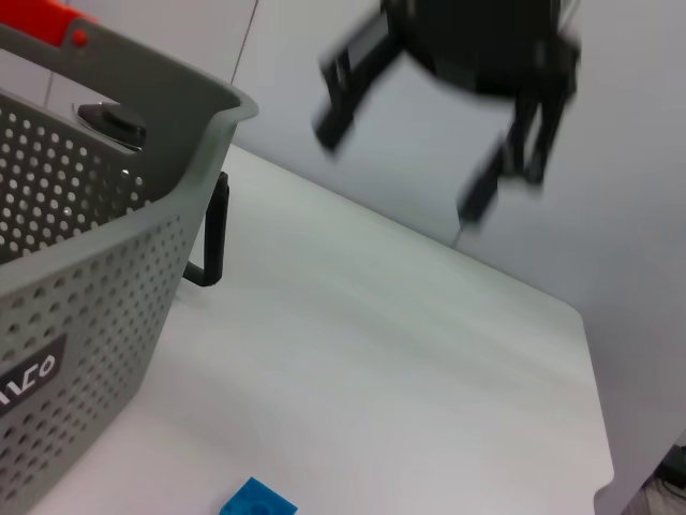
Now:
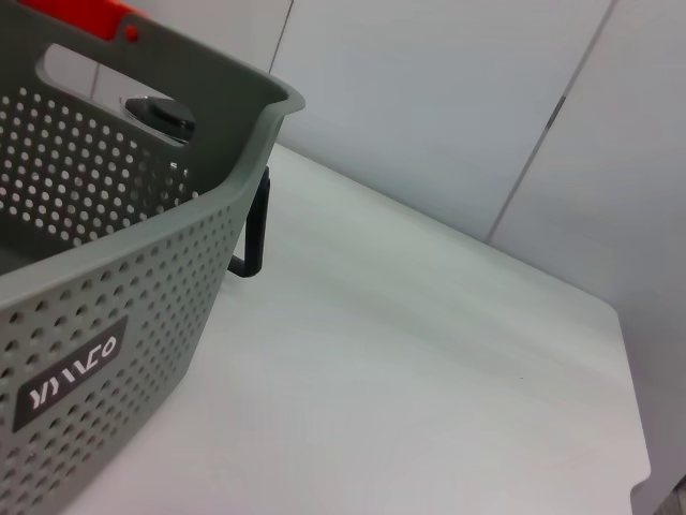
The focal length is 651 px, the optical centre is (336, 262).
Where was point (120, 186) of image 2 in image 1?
[70, 194]
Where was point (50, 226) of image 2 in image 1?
[0, 237]
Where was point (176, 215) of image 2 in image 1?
[119, 227]
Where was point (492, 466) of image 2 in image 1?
[455, 474]
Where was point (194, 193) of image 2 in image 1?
[146, 201]
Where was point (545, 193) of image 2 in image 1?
[509, 198]
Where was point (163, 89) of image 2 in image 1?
[112, 95]
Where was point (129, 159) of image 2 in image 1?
[78, 167]
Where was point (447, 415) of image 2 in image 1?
[410, 424]
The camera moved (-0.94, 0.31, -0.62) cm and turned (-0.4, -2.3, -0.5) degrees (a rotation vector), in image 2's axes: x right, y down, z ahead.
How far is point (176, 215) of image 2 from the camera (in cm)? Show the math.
In image 1: (119, 227)
Lens distortion: small
Without the rotation = (119, 227) rotated by (0.4, 2.3, 0.5) degrees = (148, 221)
Shift in x = 148 - 176 = -28 px
Pixels from centre = 148 - 336 = -188 px
Depth = (focal length * move right - pixels from centre * move ahead) / shift = (651 * (-0.94) - (-188) * (-0.62)) / (-28) = (-611.94 - 116.56) / (-28) = -728.5 / (-28) = 26.0 cm
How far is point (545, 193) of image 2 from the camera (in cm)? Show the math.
In image 1: (509, 198)
Lens distortion: small
Without the rotation = (509, 198) rotated by (0.4, 2.3, 0.5) degrees = (538, 194)
Shift in x = 538 - 545 = -7 px, too small to triangulate
Depth ≈ 88.2 cm
